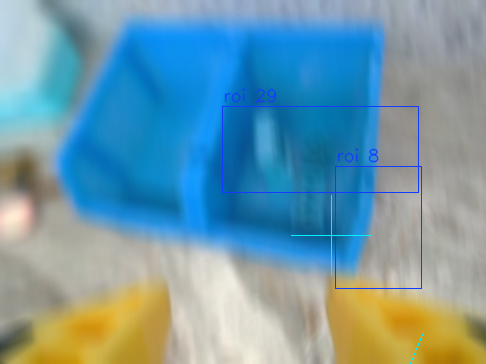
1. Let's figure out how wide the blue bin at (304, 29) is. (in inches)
11.7 inches
